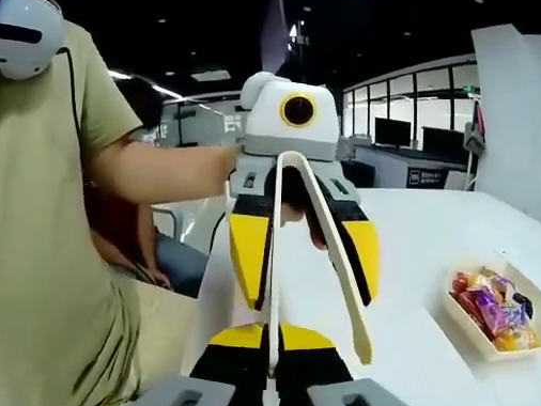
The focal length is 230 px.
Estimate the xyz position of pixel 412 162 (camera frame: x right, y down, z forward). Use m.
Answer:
(1.373, -0.418, 1.872)

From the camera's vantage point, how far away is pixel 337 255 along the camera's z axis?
0.346ft

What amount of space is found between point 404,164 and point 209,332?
2286 millimetres

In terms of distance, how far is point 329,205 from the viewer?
0.434ft

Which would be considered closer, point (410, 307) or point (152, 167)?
point (410, 307)

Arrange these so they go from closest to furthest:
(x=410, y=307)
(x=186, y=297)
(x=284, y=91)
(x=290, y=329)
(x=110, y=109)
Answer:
(x=290, y=329) < (x=284, y=91) < (x=410, y=307) < (x=110, y=109) < (x=186, y=297)

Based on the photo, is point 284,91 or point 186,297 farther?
point 186,297

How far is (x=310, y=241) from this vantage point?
382mm

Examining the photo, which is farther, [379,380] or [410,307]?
[410,307]

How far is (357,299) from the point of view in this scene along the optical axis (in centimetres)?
8.7

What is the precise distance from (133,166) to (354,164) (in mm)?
2689

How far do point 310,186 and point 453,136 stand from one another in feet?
11.054

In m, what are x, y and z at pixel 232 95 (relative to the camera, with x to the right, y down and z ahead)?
(-0.839, -2.437, 4.644)

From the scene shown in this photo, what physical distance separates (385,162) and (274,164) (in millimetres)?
2496

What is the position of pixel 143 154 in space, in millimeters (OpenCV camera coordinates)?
(-178, -72, 280)

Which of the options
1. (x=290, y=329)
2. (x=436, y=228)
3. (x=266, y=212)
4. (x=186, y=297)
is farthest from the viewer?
(x=436, y=228)

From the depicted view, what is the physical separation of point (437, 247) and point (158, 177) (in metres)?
0.480

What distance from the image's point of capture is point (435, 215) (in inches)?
19.08

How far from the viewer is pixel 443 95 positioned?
2.542 metres

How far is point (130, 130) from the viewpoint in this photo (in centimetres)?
28.2

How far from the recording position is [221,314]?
223 millimetres

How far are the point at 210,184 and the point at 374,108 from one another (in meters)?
5.127

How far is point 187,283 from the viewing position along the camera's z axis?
682 millimetres
